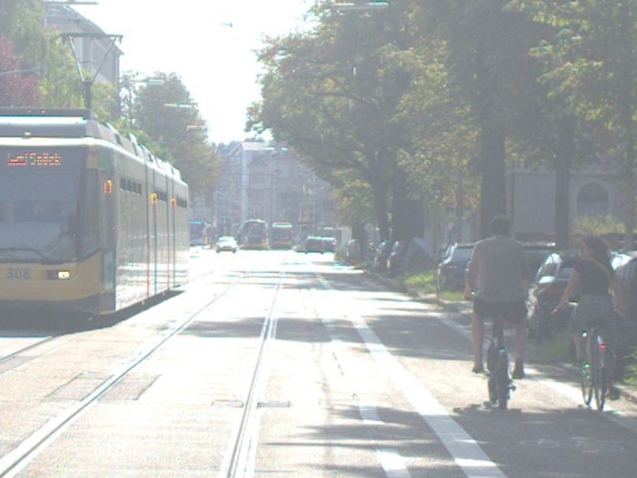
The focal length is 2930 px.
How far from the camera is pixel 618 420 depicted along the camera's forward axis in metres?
26.8

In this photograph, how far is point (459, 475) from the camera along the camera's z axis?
19224mm

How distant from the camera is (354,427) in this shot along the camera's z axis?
23.4 m

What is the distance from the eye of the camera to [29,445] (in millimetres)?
20908

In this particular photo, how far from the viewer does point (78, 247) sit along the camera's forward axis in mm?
45301

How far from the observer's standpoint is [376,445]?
21621mm

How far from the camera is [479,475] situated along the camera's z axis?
19285 mm

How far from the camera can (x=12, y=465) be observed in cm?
1913

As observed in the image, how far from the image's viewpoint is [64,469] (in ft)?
62.6
